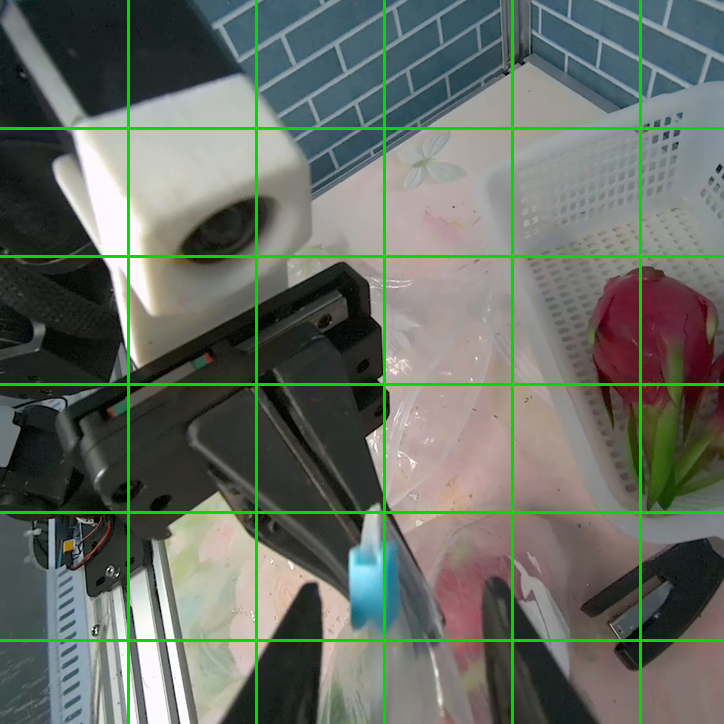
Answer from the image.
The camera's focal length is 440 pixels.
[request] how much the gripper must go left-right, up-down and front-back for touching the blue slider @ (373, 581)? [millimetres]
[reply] left 4; up 8; back 2
